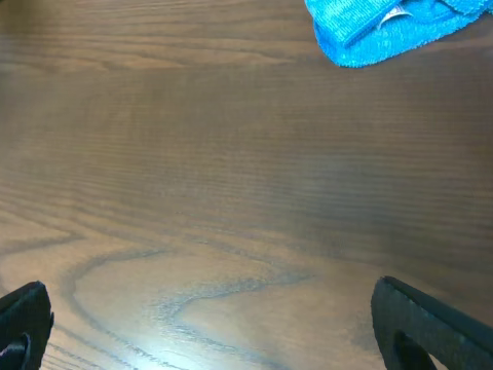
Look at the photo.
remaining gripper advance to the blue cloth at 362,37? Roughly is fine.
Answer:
About 214 millimeters
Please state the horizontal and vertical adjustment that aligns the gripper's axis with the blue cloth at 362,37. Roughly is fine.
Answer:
123 millimeters right and 68 millimeters up
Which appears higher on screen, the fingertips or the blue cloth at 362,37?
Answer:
The blue cloth at 362,37
